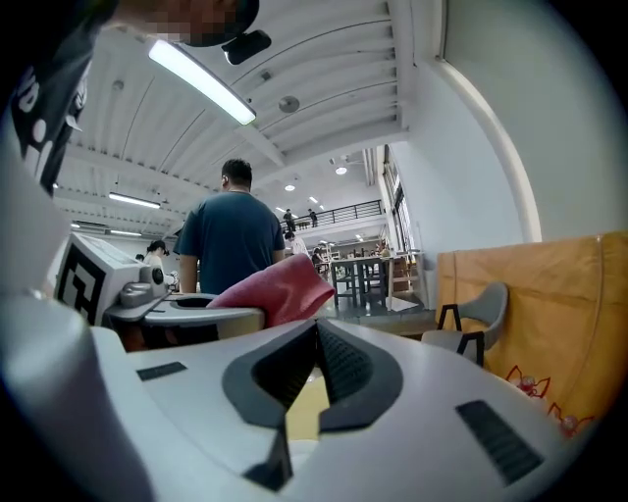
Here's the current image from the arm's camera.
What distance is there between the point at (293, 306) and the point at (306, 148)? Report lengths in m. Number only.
2.58
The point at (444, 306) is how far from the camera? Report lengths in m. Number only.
0.86
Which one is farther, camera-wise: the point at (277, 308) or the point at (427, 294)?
point at (427, 294)
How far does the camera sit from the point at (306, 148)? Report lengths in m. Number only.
2.14
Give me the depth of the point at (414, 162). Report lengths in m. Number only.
1.77
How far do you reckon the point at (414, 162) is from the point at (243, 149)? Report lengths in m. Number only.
2.67
